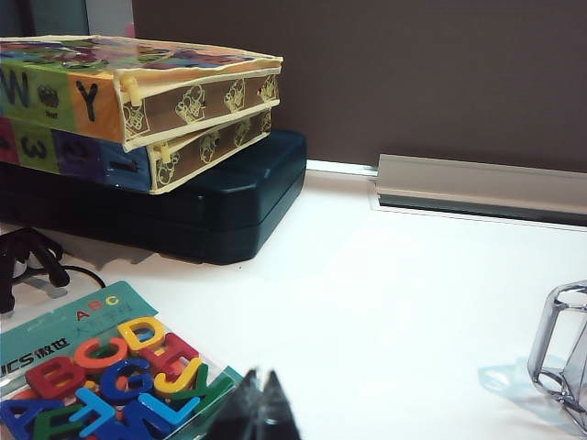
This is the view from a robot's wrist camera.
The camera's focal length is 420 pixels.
Which object, point (75, 310) or point (194, 253), has more distance to the camera? Tell me briefly.
It would be point (194, 253).
Which object, point (41, 236) or point (495, 93), has more distance to the camera? Tell me briefly.
It would be point (495, 93).
Which object, point (482, 178) or point (92, 14), has more distance to the camera? Tell me briefly.
It would be point (92, 14).
From where this photo was taken, how far away is point (341, 290)? Tell me briefly.
Its depth is about 42.4 centimetres.
